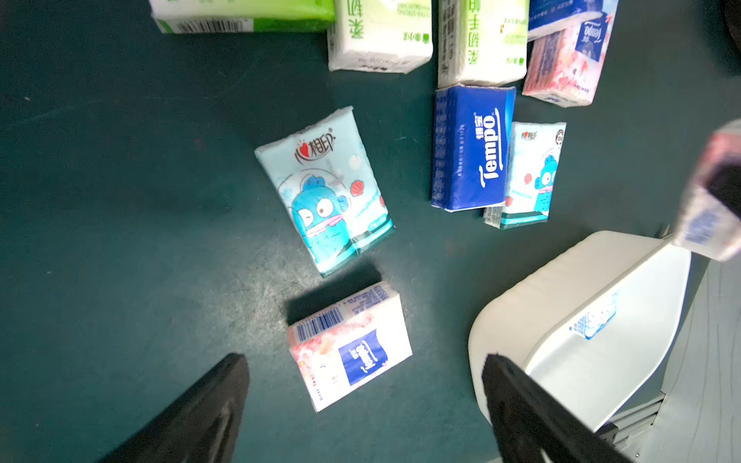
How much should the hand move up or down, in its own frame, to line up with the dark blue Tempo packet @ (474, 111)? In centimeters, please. up by 7.4
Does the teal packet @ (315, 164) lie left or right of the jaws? left
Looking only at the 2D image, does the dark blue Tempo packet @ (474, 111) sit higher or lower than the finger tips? Higher.
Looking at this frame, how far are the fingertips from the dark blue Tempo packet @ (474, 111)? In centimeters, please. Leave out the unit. 14.7
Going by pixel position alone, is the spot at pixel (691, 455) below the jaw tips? Yep.
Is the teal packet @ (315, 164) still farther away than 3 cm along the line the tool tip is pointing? Yep.
